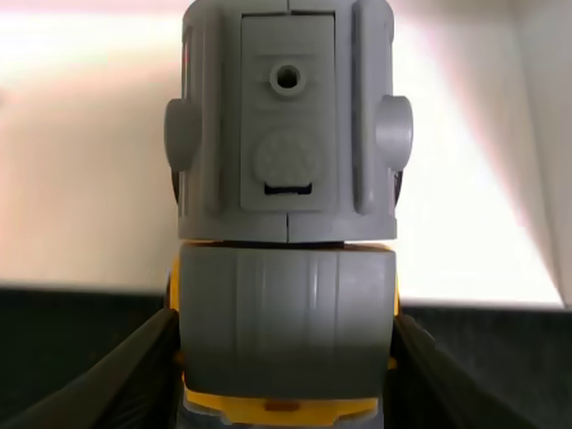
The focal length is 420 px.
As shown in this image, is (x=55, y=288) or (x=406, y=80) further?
(x=406, y=80)

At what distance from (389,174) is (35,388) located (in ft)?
0.517

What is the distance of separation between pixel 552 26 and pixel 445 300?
5.00 inches

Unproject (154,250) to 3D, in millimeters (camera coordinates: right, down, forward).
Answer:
(-54, 15, 168)

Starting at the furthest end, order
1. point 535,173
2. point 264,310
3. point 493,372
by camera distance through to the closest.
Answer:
1. point 535,173
2. point 493,372
3. point 264,310

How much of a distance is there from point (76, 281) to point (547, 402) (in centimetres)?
18.7

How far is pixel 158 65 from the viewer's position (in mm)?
195

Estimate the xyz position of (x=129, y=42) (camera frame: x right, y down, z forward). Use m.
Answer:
(-0.077, -0.084, 0.199)

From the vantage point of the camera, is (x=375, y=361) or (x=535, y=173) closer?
(x=375, y=361)

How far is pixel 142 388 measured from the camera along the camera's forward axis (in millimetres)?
67

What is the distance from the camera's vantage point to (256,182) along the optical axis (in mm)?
75

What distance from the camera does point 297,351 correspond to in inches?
2.97

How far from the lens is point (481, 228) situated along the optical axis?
17.4 cm

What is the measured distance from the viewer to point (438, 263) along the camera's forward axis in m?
0.169

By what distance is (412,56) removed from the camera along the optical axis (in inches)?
7.83

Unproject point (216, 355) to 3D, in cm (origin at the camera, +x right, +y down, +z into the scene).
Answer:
(-1.3, 2.6, 7.6)

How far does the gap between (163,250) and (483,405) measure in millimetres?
133

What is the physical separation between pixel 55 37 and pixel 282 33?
0.175 metres

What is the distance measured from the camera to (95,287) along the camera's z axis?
164mm

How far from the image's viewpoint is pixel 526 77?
0.197m

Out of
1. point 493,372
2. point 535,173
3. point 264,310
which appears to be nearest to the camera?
point 264,310
